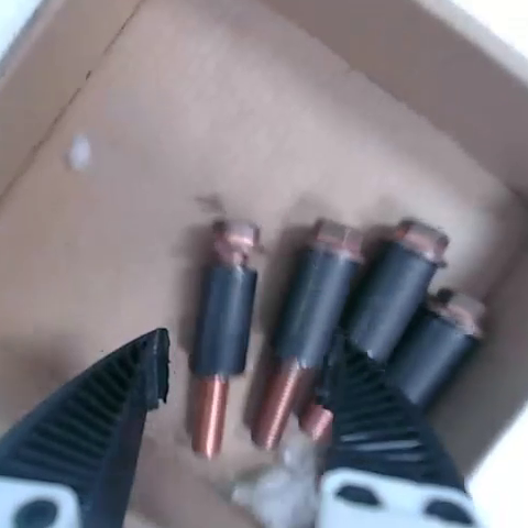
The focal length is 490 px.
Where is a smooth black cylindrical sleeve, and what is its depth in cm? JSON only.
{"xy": [223, 319], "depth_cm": 16.3}
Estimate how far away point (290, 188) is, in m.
0.176
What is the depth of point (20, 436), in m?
0.091
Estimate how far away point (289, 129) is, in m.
0.176
